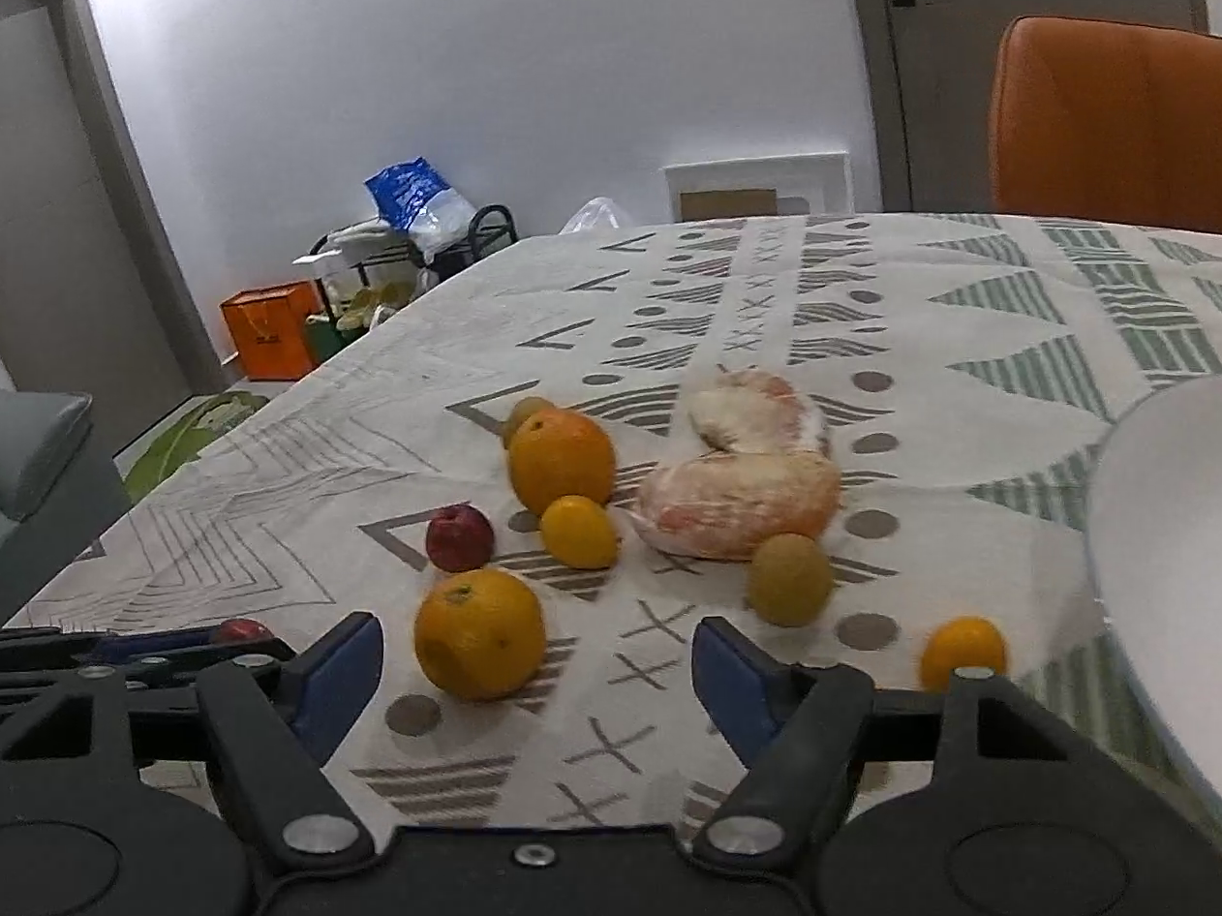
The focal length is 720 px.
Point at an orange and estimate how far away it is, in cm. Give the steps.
Position in the image: (479, 638)
Endpoints: (415, 647), (544, 622)
Apparent span = √((544 − 415)² + (647 − 622)²) = 131 px
True span ≈ 3.6 cm
Depth = focal length × true span / apparent span = 720 × 3.6 / 131 = 19.8 cm
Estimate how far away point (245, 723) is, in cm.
7.5
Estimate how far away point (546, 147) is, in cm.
178.0
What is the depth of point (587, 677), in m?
0.198
